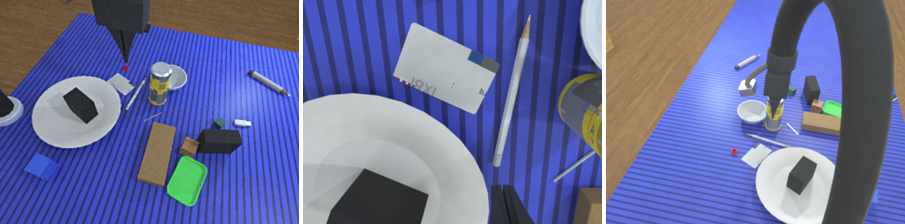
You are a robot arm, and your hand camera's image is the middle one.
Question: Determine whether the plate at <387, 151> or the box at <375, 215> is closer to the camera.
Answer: the box

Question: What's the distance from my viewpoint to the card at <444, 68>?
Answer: around 8.7 inches

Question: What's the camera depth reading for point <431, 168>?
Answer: around 9.8 inches

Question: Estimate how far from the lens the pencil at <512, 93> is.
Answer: around 8.5 inches

